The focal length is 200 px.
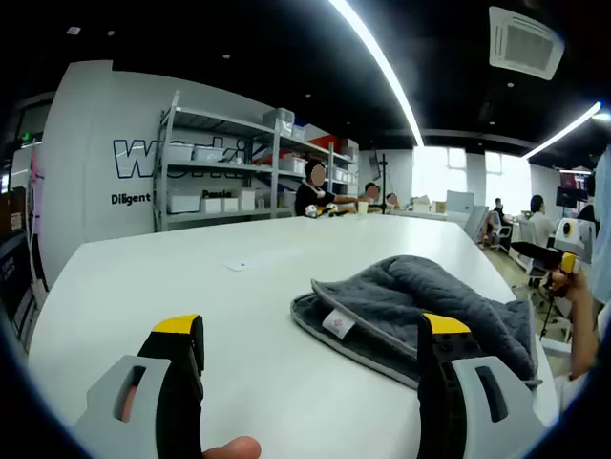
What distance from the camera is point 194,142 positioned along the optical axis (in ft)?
7.12

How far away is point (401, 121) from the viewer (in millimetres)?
3968

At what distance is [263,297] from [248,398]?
18.6 cm

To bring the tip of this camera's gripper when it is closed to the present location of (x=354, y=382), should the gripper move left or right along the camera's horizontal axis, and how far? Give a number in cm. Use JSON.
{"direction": "right", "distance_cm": 4.3}

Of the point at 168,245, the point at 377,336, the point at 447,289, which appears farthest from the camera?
the point at 168,245

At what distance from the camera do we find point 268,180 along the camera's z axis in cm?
325.6

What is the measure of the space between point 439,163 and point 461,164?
708 millimetres

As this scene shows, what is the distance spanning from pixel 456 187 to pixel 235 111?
5.73m

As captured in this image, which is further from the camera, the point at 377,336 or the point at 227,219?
the point at 227,219

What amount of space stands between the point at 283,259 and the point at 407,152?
6.28 metres

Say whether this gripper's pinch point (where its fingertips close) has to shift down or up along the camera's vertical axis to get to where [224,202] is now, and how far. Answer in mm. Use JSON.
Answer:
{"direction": "up", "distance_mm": 393}

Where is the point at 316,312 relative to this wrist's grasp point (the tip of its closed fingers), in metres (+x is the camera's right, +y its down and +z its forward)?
(0.012, 0.057, 0.126)

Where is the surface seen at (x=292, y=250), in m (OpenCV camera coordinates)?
(-0.049, 0.060, 0.592)

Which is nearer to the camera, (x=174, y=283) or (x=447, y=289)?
(x=447, y=289)

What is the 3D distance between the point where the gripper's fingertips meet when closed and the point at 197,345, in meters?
0.07

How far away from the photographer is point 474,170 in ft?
13.69

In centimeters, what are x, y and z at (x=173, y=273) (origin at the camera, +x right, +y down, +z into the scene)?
(-28.5, 9.1, 34.9)

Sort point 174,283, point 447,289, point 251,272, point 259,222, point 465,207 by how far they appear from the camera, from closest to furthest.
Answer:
point 447,289
point 174,283
point 251,272
point 259,222
point 465,207

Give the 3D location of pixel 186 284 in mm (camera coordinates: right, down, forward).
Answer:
(-223, 100, 310)

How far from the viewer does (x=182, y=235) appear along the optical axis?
70.1 centimetres

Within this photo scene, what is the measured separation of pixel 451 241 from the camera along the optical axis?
76.6cm

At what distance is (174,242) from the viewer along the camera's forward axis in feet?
1.95

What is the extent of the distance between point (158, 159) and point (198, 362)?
257.0 cm

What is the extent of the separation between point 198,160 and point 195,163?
209mm

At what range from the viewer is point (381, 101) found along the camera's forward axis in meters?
3.16

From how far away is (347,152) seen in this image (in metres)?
4.98

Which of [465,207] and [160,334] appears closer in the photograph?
[160,334]
